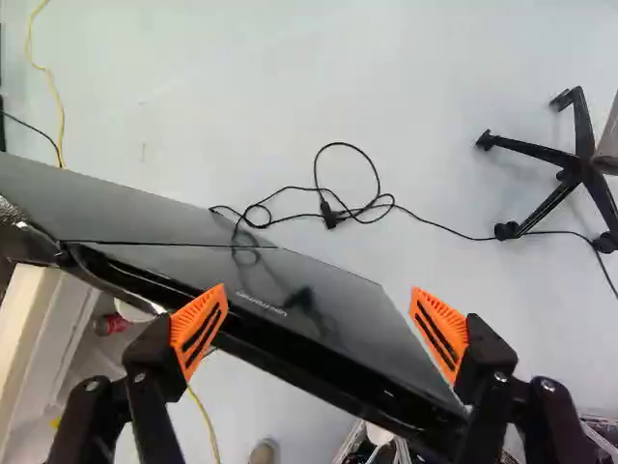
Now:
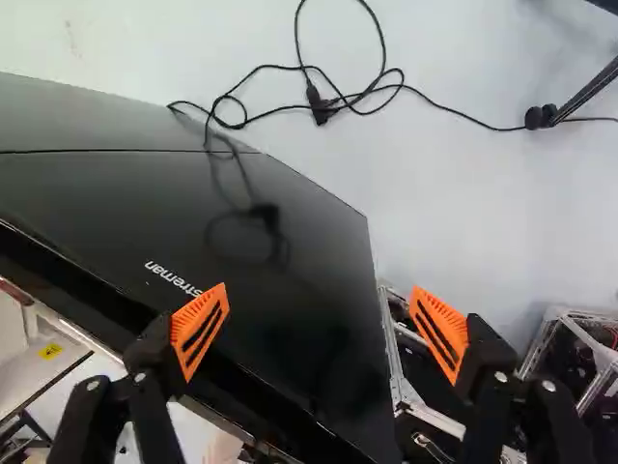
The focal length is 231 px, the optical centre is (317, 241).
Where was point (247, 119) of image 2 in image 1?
[271, 221]
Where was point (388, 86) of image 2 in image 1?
[383, 205]
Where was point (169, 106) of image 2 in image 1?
[210, 209]
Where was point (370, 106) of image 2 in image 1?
[369, 218]
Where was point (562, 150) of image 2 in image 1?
[531, 256]
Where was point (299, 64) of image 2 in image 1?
[316, 187]
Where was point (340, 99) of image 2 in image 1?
[346, 211]
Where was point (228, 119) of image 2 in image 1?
[255, 221]
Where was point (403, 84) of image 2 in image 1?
[394, 204]
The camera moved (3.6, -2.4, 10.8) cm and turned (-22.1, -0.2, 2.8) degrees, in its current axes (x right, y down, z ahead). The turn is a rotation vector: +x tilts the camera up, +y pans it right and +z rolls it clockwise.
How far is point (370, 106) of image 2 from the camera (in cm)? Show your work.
Same point in image 1: (369, 218)
Lens distortion: small
With the camera's turn undone = (369, 218) rotated by (22.1, 0.2, -2.8) degrees = (373, 116)
Parallax in y = 116 - 106 = 10 px
Pixels from centre = 116 - 241 = -125 px
Depth = (focal length * move down - pixels from centre * move ahead) / parallax = (231 * (-2.4) - (-125) * 10.8) / 10 = (-554.4 - (-1350)) / 10 = 795.6 / 10 = 79.6 cm
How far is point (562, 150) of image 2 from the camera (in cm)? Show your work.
Same point in image 1: (531, 256)
Lens distortion: too large to triangulate
Depth ~ 74.2 cm
